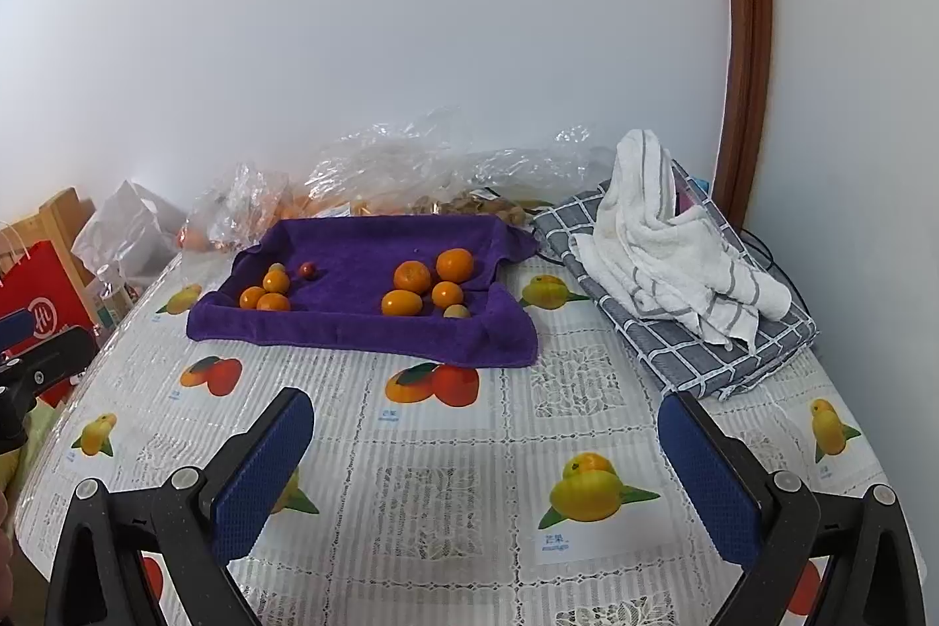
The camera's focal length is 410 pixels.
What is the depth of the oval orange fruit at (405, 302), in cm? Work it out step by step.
True size ≈ 4.2 cm
Opposite edges: (381, 301), (422, 303)
Apparent size = √((422 - 381)² + (303 - 301)²) = 41 px
Depth = focal length × true size / apparent size = 410 × 4.2 / 41 = 42.0 cm
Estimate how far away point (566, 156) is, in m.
0.504
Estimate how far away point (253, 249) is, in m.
0.481
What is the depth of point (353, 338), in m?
0.380
